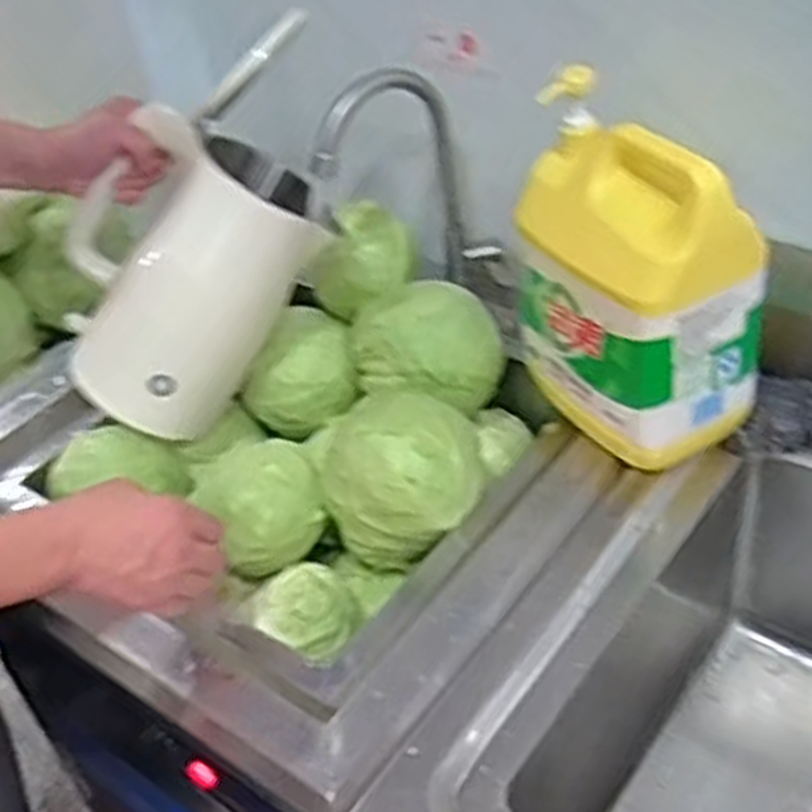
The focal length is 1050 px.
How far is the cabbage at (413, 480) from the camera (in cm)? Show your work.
Opposite edges: (402, 390), (402, 569)
Physical size ≈ 16.1 cm
Apparent size = 569 - 390 = 179 px
Depth = focal length * physical size / apparent size = 1050 * 16.1 / 179 = 94.4 cm
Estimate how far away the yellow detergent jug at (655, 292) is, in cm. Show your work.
Opposite edges: (569, 65), (658, 470)
Physical size ≈ 35.1 cm
Apparent size = sqrt((658 - 569)^2 + (470 - 65)^2) = 415 px
Depth = focal length * physical size / apparent size = 1050 * 35.1 / 415 = 88.8 cm
